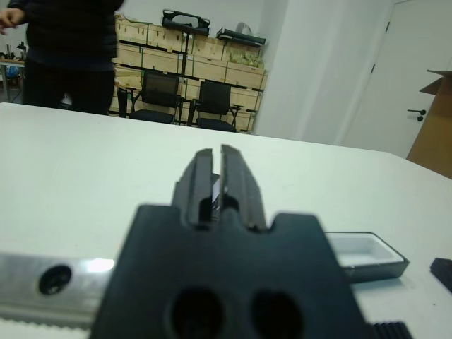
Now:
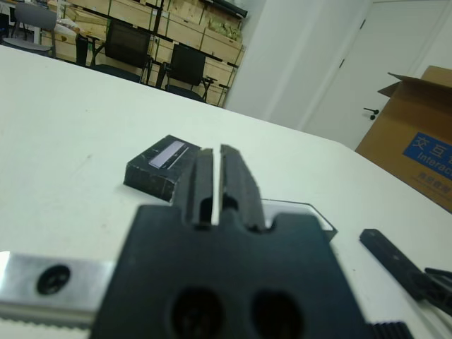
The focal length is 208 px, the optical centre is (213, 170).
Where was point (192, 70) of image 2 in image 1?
[219, 101]
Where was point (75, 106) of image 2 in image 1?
[124, 157]
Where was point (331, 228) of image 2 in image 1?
[402, 259]
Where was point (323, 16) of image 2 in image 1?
[344, 27]
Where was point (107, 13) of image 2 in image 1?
[141, 65]
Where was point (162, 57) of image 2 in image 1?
[191, 95]
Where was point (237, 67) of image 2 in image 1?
[262, 91]
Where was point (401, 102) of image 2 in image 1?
[448, 98]
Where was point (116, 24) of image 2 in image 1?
[148, 73]
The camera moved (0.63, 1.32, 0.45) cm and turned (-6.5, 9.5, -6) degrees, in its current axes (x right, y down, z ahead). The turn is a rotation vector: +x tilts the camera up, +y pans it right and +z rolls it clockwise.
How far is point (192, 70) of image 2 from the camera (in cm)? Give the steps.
In image 1: (219, 101)
Lens distortion: small
With the camera's turn undone = (219, 101) rotated by (6.5, -9.5, 6) degrees = (193, 72)
Disparity in y = 72 - 70 = 2 px, too small to triangulate
Estimated depth ≈ 142.3 cm
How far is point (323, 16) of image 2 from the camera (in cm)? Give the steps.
In image 1: (344, 27)
Lens distortion: small
With the camera's turn undone = (344, 27) rotated by (6.5, -9.5, 6) degrees = (323, 18)
Disparity in y = 18 - 16 = 2 px, too small to triangulate
Estimated depth ≈ 154.8 cm
